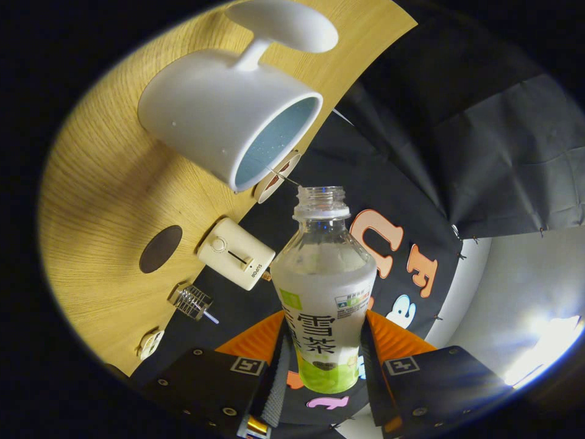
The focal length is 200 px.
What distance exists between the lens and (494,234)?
2.963 ft

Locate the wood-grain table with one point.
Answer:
(97, 201)

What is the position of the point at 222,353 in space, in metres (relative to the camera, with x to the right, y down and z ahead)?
(-0.038, 0.072, 0.071)

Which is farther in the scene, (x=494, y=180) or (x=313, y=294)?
(x=494, y=180)

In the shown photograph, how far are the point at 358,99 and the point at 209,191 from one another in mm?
856

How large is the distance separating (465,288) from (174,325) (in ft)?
7.45

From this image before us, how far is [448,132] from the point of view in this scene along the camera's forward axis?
626 mm

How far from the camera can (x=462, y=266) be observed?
1.25m

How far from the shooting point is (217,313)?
1.878ft

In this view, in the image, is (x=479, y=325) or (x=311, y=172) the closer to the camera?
(x=311, y=172)

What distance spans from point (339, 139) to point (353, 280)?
3.217 feet

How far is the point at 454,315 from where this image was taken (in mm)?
1247

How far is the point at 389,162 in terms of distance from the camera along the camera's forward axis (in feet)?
3.25

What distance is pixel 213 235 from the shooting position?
0.40 m

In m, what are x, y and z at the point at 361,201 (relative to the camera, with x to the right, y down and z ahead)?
(0.307, -0.096, 0.863)

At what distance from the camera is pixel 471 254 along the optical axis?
1349mm

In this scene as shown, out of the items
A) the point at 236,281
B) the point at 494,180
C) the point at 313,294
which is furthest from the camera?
the point at 494,180

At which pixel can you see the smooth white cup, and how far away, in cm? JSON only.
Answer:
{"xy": [225, 116], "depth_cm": 7.6}

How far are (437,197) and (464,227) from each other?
41.6 cm
